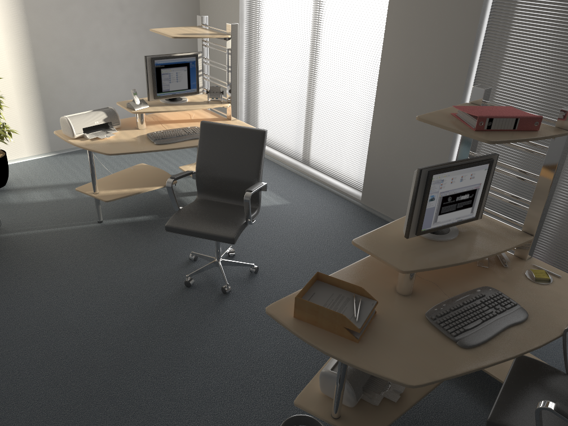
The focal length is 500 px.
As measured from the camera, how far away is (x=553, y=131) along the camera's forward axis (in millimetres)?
2352

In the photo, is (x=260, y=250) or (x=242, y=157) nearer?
(x=242, y=157)

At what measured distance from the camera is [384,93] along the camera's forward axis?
4218mm

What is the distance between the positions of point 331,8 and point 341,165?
4.76 feet

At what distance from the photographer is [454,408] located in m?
2.74

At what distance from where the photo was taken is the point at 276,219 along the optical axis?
448 cm

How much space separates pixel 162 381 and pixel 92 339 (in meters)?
0.58

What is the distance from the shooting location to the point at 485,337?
2152mm

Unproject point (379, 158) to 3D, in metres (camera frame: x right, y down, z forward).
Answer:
(0.85, -0.48, 4.46)

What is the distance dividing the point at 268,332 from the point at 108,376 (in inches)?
38.6

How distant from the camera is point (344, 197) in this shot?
4.91 metres

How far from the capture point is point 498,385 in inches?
114

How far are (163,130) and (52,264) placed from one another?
54.0 inches

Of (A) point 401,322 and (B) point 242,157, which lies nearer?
(A) point 401,322

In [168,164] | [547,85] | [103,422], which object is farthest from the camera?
[168,164]

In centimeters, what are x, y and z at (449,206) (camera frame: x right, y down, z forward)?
(83, -3, 250)

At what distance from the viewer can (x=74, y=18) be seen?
510 cm

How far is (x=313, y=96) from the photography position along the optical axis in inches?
196

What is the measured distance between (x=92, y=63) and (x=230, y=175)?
286 centimetres

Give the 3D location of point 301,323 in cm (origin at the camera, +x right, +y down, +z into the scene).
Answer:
(8, 48, 220)

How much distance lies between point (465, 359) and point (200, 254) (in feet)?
7.26

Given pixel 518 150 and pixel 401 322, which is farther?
pixel 518 150

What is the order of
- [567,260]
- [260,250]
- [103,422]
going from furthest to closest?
[260,250]
[567,260]
[103,422]
